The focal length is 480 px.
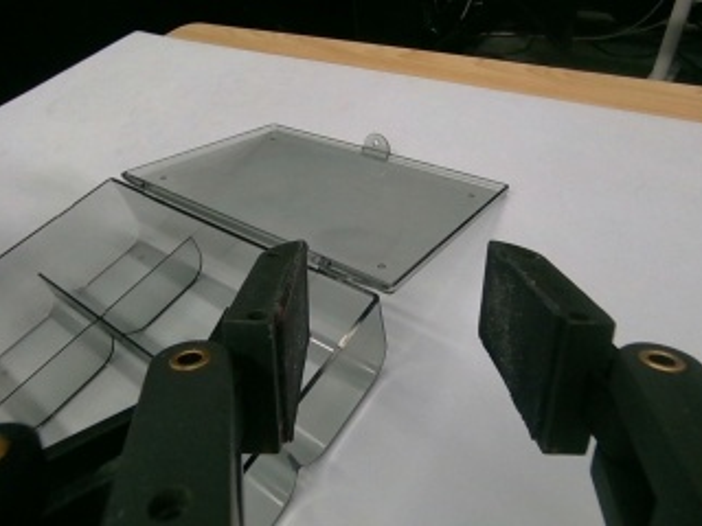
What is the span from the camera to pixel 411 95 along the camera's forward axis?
1.171 ft

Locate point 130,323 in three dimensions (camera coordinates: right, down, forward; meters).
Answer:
(-0.109, 0.030, 0.237)

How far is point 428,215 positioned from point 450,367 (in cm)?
9.1

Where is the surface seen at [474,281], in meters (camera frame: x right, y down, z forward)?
(0.060, 0.009, 0.229)

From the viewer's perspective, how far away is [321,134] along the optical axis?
34.1 centimetres

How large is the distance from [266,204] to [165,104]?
201mm

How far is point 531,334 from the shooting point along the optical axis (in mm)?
79

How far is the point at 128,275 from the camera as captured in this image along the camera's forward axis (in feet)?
0.902

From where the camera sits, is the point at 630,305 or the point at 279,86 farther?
the point at 279,86

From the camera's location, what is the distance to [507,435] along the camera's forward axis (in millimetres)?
179

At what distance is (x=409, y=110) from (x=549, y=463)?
254mm

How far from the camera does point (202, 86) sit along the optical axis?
42.9 centimetres

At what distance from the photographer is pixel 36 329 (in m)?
0.258

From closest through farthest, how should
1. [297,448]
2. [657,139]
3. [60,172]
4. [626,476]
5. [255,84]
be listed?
[626,476], [297,448], [657,139], [60,172], [255,84]

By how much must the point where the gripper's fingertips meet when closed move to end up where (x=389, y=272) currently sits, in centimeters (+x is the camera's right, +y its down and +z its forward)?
(0.5, -0.2, 7.9)

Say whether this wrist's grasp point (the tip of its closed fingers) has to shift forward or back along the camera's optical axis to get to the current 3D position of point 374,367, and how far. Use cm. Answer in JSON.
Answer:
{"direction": "forward", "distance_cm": 8.2}

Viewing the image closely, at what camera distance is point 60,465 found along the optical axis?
2.39 inches

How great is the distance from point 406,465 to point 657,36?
6.342 ft

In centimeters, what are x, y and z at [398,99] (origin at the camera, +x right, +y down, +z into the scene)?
(3.5, -12.2, 35.5)

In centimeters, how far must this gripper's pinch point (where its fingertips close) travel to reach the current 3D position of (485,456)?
9.8

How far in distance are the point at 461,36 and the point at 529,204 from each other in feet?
5.378

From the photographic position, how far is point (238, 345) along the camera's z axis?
0.072 metres

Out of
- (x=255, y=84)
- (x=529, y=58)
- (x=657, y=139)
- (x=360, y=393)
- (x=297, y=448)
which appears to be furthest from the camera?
(x=529, y=58)

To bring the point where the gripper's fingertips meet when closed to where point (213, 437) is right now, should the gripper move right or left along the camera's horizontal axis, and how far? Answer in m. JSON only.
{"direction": "left", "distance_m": 0.026}

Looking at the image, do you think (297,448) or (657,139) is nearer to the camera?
(297,448)

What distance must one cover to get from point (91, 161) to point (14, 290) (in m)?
0.168

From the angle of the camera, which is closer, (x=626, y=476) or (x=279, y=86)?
(x=626, y=476)
